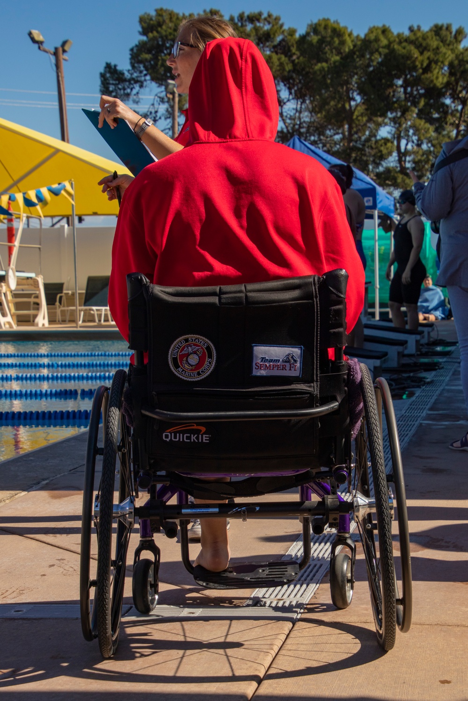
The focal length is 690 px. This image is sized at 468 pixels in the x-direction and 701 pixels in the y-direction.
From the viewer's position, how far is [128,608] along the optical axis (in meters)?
2.37

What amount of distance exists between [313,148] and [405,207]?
4590mm

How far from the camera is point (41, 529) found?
10.2ft

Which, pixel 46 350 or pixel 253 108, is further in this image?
pixel 46 350

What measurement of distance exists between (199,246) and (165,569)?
1375 mm

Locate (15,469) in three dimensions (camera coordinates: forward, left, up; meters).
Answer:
(4.17, 1.32, -0.72)

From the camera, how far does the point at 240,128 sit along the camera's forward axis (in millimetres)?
2135

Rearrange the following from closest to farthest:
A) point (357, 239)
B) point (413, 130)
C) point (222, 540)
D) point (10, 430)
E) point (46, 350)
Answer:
point (222, 540)
point (10, 430)
point (357, 239)
point (46, 350)
point (413, 130)

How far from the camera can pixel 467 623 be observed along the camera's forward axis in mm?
2123

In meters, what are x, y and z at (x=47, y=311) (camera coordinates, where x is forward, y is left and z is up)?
(18.59, 5.04, 1.06)

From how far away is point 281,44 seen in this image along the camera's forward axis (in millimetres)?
42406

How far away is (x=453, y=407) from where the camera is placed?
6016 millimetres

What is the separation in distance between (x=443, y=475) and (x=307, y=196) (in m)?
2.38

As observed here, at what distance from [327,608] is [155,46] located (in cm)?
4658

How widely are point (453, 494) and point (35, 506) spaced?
2.11 m

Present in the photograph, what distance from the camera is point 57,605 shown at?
2369mm

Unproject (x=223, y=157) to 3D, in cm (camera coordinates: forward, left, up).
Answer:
(207, 3, 58)

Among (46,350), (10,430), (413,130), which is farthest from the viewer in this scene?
(413,130)

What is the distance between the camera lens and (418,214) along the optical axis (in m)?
8.77

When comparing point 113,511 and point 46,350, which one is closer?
point 113,511

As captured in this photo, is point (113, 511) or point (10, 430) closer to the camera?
point (113, 511)

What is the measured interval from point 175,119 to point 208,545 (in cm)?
2605

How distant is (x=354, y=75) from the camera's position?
1538 inches
